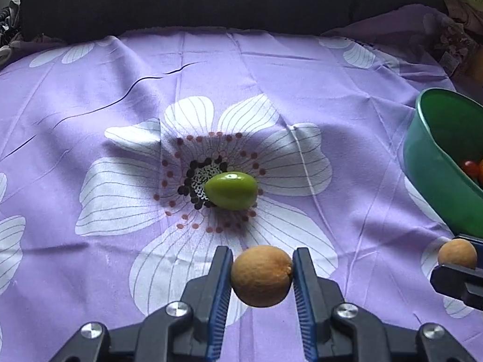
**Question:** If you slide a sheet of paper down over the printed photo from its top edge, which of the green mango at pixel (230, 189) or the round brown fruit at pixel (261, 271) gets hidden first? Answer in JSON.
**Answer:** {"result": "the green mango"}

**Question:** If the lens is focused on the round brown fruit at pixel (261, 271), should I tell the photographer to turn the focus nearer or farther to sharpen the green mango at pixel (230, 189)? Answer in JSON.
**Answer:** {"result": "farther"}

